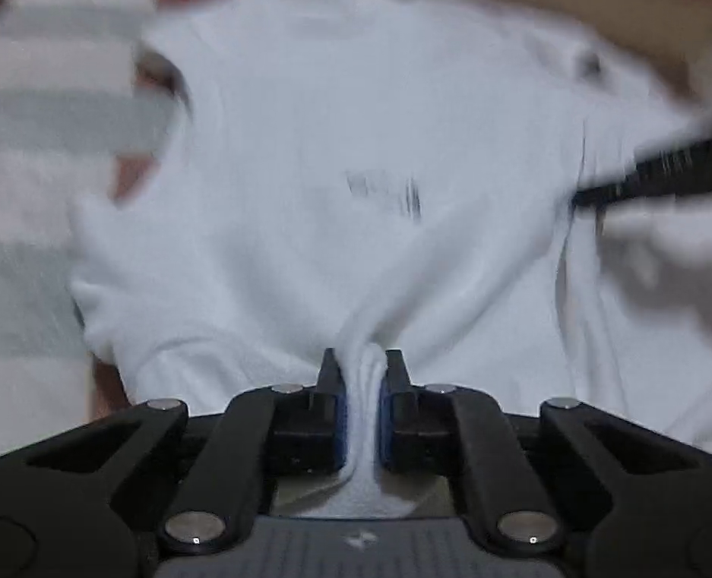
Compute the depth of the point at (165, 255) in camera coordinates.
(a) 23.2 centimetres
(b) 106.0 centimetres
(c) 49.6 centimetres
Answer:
(a) 23.2 centimetres
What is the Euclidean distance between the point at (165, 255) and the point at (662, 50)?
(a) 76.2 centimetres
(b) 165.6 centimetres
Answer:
(a) 76.2 centimetres
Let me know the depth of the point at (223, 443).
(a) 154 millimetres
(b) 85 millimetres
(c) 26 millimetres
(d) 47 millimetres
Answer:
(b) 85 millimetres
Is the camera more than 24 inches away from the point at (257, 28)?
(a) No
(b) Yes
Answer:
(a) No
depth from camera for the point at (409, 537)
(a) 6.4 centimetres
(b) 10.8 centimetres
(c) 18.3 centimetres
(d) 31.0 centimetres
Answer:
(a) 6.4 centimetres
